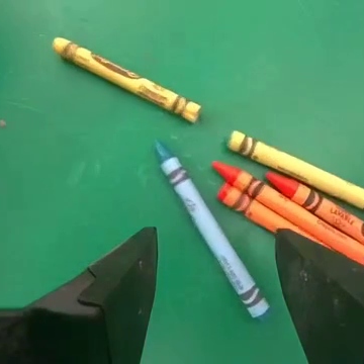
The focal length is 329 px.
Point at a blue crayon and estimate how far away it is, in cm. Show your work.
Position in the image: (210, 232)
Edge pixels: (155, 143), (262, 315)
Size in pixels = √((262 - 155)² + (315 - 143)²) = 203 px
Actual size ≈ 8.9 cm
Depth = focal length × actual size / size in pixels = 329 × 8.9 / 203 = 14.4 cm
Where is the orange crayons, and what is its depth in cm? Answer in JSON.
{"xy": [322, 228], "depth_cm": 13.9}
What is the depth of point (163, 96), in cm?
15.1
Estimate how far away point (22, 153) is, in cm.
15.7
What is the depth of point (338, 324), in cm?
7.0
